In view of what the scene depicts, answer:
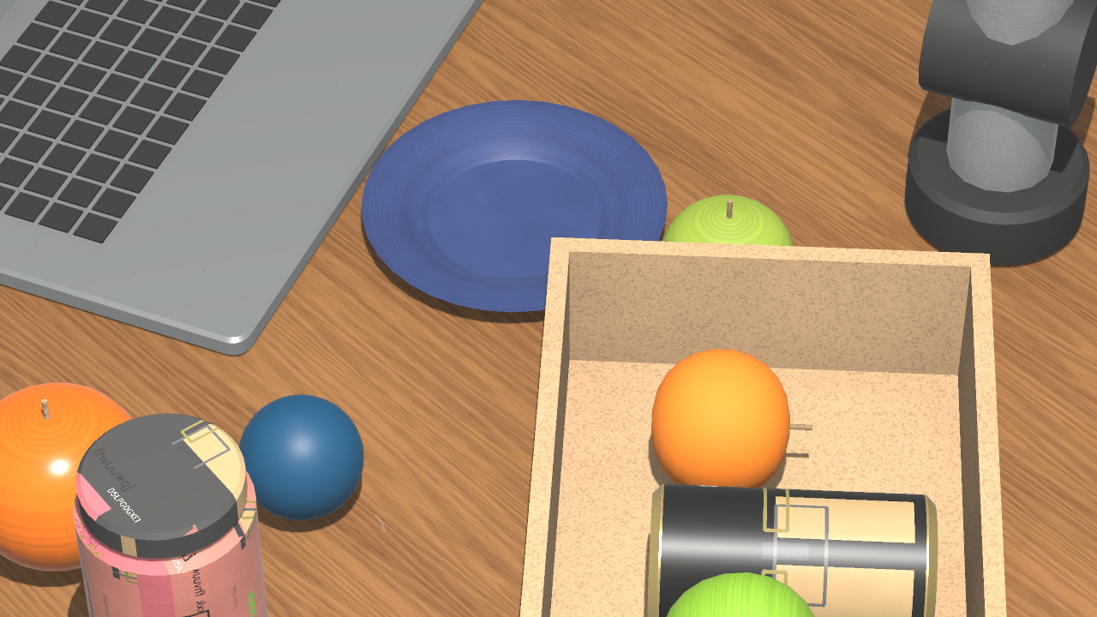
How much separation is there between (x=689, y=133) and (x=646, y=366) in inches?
6.57

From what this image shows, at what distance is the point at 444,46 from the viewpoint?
68.51 inches

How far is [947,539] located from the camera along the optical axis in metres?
1.51

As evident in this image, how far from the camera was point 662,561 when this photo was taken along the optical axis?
143.1 cm

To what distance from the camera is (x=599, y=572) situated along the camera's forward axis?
1.50 metres

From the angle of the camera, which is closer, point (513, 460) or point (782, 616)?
point (782, 616)

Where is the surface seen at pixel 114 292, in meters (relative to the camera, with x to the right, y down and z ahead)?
(-0.207, -0.008, 1.613)

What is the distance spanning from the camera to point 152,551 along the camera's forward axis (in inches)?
52.47

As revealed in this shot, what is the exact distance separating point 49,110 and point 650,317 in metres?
0.34

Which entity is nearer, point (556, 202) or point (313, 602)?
point (313, 602)

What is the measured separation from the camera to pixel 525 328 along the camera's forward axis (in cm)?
161.2

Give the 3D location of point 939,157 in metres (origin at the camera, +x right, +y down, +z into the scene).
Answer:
(0.190, -0.074, 1.643)

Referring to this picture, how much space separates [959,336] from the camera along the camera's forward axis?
61.67 inches

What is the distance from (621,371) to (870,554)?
0.668 feet

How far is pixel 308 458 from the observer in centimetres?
148.9

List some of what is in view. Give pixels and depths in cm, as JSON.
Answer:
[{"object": "can", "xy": [798, 546], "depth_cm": 143.0}, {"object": "jar", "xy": [168, 523], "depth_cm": 133.1}]

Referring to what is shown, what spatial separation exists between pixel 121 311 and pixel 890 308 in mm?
364

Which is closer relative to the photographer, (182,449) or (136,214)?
(182,449)
